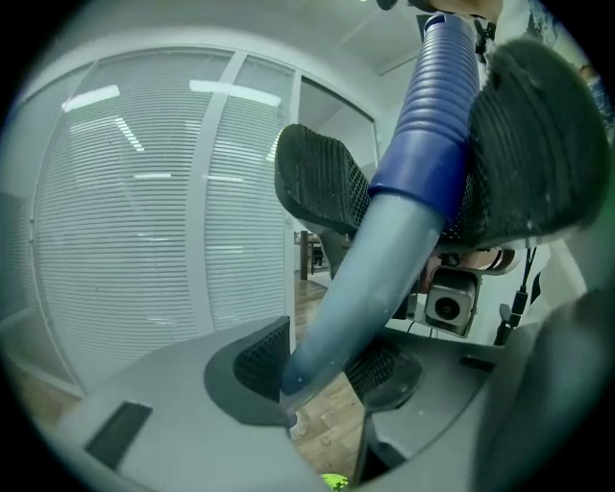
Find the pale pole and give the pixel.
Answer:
[361,287]

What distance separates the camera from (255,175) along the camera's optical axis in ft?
2.430

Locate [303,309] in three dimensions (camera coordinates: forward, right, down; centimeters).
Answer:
(241.4, -14.1, 115.7)

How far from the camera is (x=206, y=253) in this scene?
63.1 centimetres

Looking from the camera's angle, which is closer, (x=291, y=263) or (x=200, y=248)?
(x=200, y=248)

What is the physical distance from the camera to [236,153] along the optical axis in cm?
67.3

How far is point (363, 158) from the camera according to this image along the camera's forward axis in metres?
2.110

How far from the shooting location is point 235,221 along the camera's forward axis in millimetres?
705

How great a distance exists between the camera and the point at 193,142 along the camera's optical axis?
54.0cm

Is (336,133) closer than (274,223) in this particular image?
No

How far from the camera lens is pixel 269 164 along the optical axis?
77.7cm

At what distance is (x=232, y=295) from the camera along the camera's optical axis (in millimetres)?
705

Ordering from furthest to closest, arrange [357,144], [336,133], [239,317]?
[336,133], [357,144], [239,317]

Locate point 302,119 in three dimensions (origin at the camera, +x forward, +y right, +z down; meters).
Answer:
(2.684, -0.204, -2.824)

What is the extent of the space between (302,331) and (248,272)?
4.876 ft

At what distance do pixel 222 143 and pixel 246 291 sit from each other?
2.729ft

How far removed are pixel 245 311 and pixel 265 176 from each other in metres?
0.789

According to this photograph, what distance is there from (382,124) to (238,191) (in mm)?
1694
